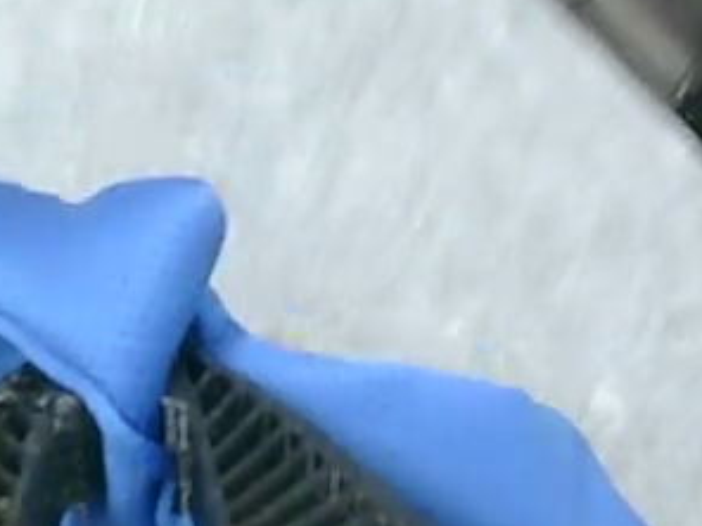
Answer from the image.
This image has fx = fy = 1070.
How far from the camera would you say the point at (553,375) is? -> 39.1 centimetres
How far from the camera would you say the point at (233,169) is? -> 36.7 centimetres
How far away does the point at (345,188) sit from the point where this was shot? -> 38.1 centimetres
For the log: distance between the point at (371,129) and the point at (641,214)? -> 10.9 centimetres
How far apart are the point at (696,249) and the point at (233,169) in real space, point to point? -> 18.0 centimetres
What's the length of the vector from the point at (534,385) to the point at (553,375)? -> 0.9 centimetres
